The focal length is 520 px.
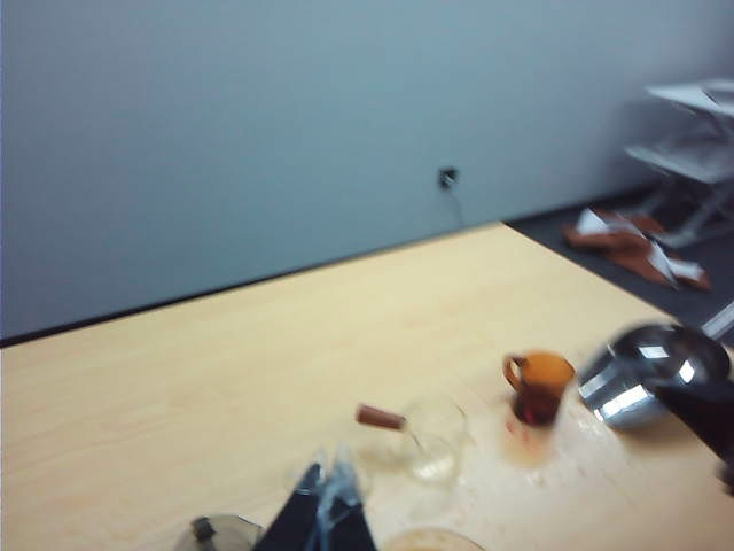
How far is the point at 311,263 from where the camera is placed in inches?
88.24

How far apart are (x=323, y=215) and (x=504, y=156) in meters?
0.98

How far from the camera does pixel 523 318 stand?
731mm

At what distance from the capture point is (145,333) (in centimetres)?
67.1

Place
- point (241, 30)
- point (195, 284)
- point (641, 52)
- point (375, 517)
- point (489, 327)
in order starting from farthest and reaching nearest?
1. point (641, 52)
2. point (195, 284)
3. point (241, 30)
4. point (489, 327)
5. point (375, 517)

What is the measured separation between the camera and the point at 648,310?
76.5 cm

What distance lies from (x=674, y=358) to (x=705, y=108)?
7.803 feet

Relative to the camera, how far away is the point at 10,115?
4.674 feet

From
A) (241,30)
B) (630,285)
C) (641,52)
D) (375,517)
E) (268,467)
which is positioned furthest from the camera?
(641,52)

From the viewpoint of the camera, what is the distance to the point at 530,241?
949 millimetres

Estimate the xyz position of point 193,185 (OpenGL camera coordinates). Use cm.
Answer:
(-63.1, 31.4, -179.4)

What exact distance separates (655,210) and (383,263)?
293.0 cm

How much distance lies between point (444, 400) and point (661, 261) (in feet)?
7.51

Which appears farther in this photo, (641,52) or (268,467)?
(641,52)

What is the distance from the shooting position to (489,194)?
263.7cm

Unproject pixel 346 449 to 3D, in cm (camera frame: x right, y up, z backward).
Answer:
(-3.0, -17.3, -52.2)

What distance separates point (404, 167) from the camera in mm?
2255

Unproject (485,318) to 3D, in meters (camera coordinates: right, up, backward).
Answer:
(0.152, -0.058, -0.728)

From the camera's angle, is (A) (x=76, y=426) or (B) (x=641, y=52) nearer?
(A) (x=76, y=426)

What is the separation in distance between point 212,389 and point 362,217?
5.693 feet

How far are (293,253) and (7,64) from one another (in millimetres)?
1115

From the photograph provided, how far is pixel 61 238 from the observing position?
165.4cm

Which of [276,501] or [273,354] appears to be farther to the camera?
[273,354]
